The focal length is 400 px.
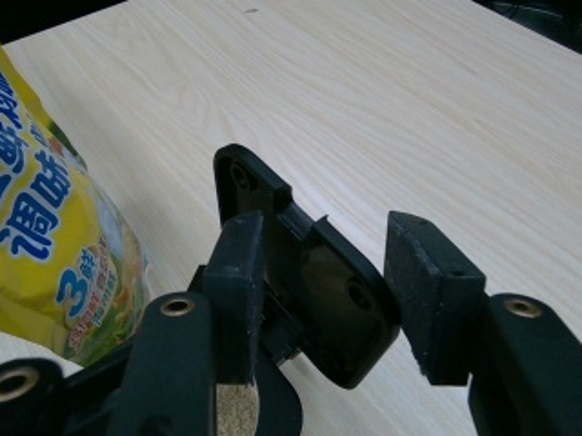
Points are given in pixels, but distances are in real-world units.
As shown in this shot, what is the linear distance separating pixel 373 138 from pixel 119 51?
277 mm

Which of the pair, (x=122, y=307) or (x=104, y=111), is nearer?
(x=122, y=307)

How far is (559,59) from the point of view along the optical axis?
0.407 metres

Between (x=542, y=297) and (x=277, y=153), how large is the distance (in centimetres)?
21.8

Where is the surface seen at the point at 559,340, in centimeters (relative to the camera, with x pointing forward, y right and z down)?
(6.0, 4.1, 1.9)

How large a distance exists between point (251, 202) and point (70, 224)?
0.280 feet

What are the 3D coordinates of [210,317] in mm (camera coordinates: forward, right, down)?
(66, -14, 17)

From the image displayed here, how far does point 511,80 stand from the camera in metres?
0.385

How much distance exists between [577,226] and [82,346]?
33.2 centimetres

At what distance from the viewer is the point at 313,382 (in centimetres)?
22.9

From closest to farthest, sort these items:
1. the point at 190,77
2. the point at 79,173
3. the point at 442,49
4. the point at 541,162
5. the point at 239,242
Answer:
the point at 239,242 < the point at 79,173 < the point at 541,162 < the point at 190,77 < the point at 442,49

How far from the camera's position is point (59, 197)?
0.159 m

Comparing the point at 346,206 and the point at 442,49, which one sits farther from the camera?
the point at 442,49

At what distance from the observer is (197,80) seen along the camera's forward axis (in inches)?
14.95

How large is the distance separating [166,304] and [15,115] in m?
0.132

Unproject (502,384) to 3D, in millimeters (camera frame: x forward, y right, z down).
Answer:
(63, 34, 27)

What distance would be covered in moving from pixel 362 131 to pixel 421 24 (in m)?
0.188

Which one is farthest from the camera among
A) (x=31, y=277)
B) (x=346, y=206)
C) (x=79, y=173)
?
(x=346, y=206)

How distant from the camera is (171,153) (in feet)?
1.074

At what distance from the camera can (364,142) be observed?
33.7 centimetres

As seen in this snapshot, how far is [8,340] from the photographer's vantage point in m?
0.241

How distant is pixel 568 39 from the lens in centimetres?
151.2
